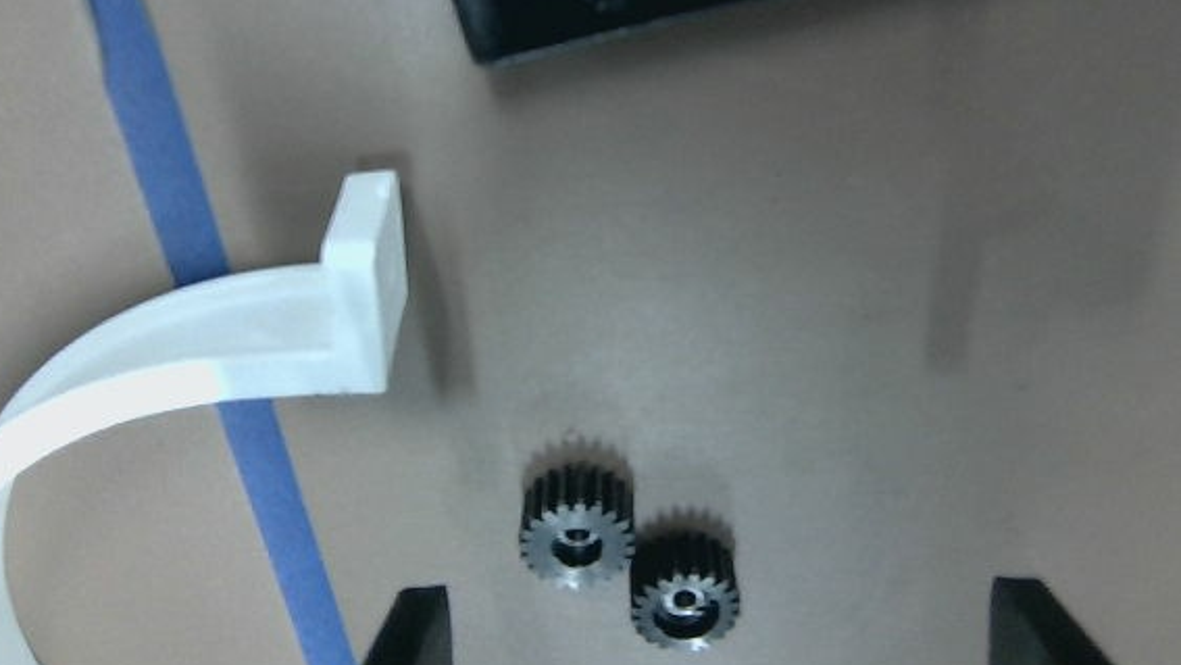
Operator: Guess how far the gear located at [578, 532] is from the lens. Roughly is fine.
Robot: approximately 18 centimeters
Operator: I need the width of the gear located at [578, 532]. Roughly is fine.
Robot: approximately 2 centimeters
